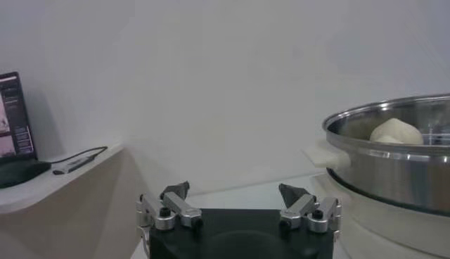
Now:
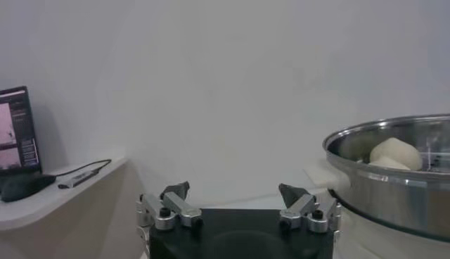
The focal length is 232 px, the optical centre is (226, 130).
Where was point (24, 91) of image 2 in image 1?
[16, 77]
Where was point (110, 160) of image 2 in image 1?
[106, 147]
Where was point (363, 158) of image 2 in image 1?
[364, 138]
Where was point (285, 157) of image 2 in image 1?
[283, 142]
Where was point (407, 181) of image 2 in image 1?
[409, 156]
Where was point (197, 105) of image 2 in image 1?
[194, 91]
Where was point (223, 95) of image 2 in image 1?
[221, 79]
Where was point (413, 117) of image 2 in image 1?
[414, 98]
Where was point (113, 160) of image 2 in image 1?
[109, 147]
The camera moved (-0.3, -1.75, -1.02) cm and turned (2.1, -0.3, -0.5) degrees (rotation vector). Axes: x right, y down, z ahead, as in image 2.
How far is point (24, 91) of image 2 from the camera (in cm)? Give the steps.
In image 1: (16, 77)
Lens distortion: small
With the camera's turn undone = (16, 77) rotated by (-2.1, 0.3, 0.5) degrees = (20, 84)
Shift in y = 84 - 91 = -7 px, too small to triangulate
Estimated depth ~ 66.2 cm
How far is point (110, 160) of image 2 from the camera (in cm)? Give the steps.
In image 1: (106, 147)
Lens distortion: small
With the camera's turn undone = (106, 147) rotated by (-2.1, 0.3, 0.5) degrees = (107, 154)
Shift in y = 154 - 160 = -6 px, too small to triangulate
Estimated depth ~ 64.4 cm
